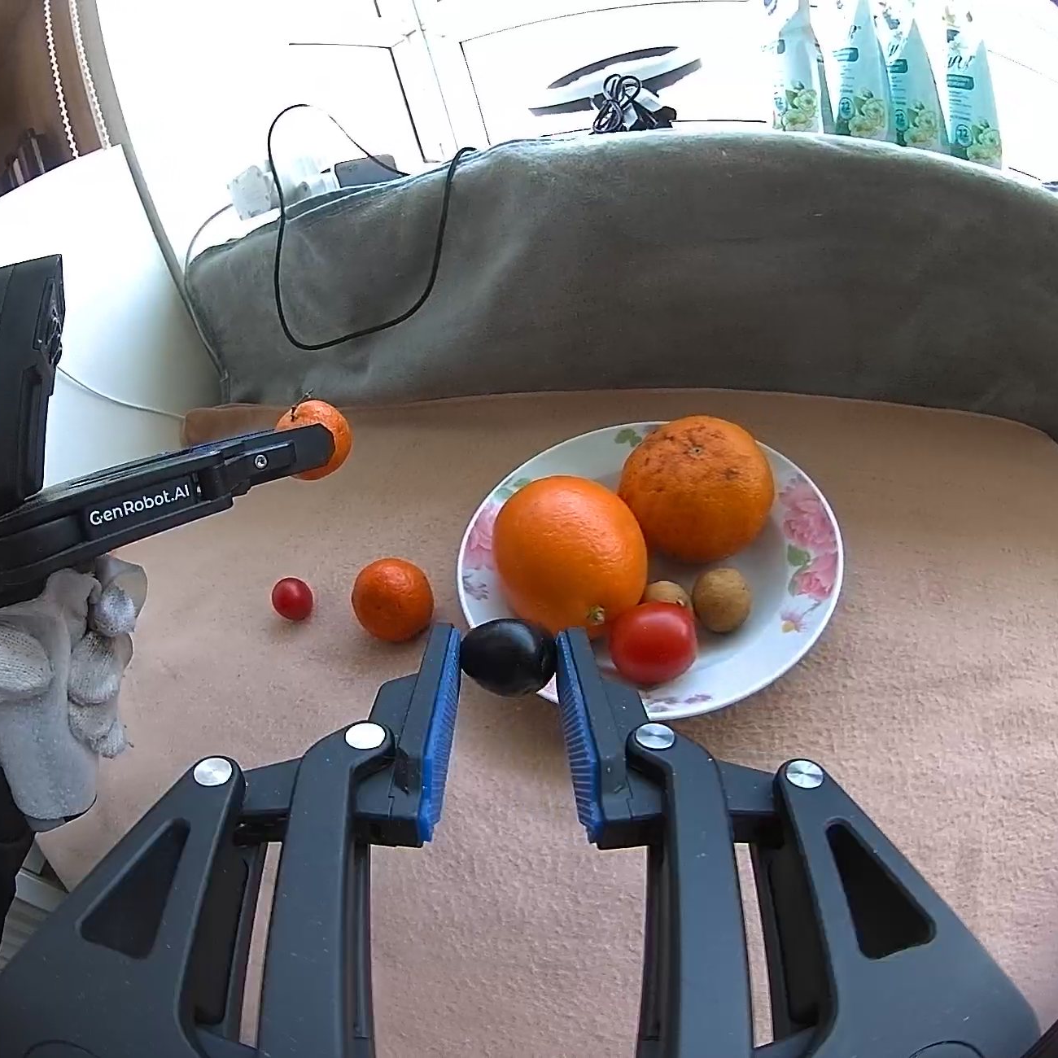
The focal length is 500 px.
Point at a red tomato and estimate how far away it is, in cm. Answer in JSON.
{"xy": [653, 642], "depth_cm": 17.0}
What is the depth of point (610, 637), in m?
0.18
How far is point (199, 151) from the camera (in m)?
0.39
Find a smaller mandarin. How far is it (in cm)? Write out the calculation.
Position in the image: (393, 598)
Edge pixels: (392, 557), (392, 643)
Apparent size = 643 - 557 = 86 px
Real size ≈ 4.2 cm
Distance = focal length · real size / apparent size = 500 · 4.2 / 86 = 24.4 cm
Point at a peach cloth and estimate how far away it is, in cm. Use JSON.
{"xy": [906, 732], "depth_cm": 13.7}
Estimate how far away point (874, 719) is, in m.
0.15
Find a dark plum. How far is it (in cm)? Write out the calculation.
Position in the image: (507, 655)
Edge pixels: (507, 618), (507, 697)
Apparent size = 697 - 618 = 79 px
Real size ≈ 2.0 cm
Distance = focal length · real size / apparent size = 500 · 2.0 / 79 = 12.7 cm
